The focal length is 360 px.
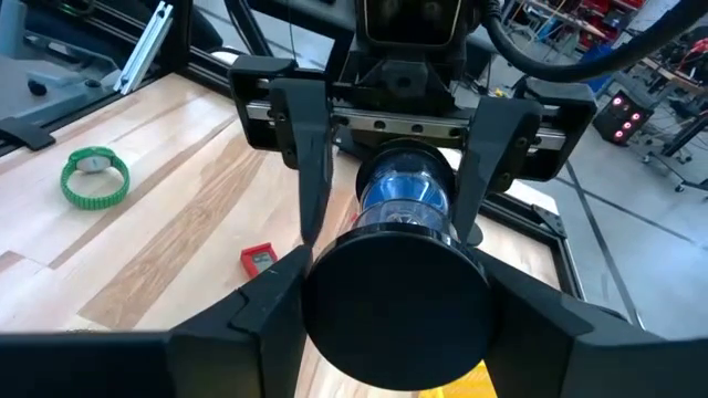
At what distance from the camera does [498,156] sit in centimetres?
15.7

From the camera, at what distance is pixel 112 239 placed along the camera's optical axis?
36.2 cm

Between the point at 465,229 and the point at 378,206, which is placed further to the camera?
the point at 465,229

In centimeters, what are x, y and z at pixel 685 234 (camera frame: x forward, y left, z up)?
(321.7, -298.7, -30.2)

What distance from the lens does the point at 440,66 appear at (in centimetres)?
18.3

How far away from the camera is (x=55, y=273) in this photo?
1.050ft

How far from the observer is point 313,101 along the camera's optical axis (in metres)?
0.170

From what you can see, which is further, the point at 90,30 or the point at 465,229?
the point at 90,30

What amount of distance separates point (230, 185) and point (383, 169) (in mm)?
363

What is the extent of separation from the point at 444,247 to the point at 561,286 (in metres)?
0.588

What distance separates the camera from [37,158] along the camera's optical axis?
0.395m

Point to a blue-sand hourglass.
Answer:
(404,194)

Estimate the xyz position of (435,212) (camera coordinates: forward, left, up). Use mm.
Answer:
(109, -25, -3)

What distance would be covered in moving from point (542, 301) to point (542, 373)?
0.013 meters

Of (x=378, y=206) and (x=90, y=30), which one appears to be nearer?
(x=378, y=206)

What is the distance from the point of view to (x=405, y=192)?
0.133 meters

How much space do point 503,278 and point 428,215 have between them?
0.091ft

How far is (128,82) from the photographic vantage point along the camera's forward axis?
528 mm
